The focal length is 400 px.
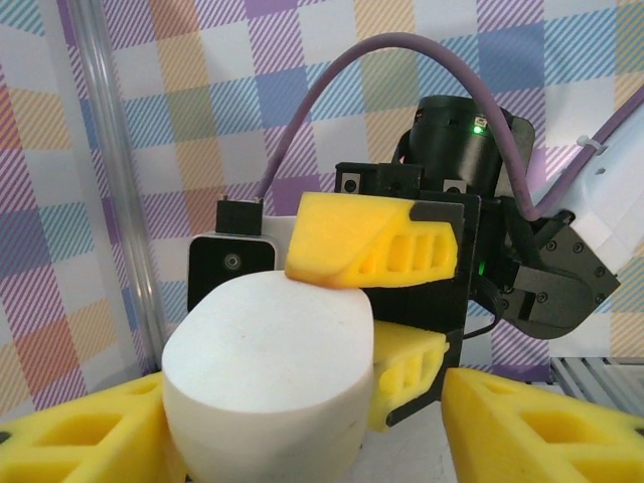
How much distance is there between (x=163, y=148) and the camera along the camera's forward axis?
2.410ft

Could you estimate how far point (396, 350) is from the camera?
11.9cm

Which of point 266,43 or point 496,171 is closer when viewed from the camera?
point 496,171

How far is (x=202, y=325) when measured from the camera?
0.076 meters

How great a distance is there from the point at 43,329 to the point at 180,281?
24.6cm

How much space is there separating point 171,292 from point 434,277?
29.72 inches

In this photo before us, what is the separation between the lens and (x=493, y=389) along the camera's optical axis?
0.261 ft

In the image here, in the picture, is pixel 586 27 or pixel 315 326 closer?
pixel 315 326

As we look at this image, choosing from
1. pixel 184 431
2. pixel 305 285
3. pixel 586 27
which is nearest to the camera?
pixel 184 431

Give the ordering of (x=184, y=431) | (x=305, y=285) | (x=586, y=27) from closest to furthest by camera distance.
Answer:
(x=184, y=431)
(x=305, y=285)
(x=586, y=27)

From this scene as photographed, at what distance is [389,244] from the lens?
0.106 m

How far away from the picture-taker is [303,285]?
0.093m

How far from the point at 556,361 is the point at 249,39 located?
73.1 centimetres

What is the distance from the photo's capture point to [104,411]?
0.068m

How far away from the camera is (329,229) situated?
103 millimetres

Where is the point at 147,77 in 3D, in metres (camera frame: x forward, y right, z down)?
(0.713, -0.307, -0.300)

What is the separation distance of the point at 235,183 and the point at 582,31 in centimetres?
57.7

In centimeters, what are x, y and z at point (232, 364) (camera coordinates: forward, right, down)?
(6.5, -1.4, 2.0)

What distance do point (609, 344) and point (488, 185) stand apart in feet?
1.854

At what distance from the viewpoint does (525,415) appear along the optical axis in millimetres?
70

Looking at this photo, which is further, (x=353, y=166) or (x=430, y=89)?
(x=430, y=89)

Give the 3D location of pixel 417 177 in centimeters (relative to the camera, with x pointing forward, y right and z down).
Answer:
(16.2, 4.1, -2.7)

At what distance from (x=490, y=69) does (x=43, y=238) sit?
72.9cm
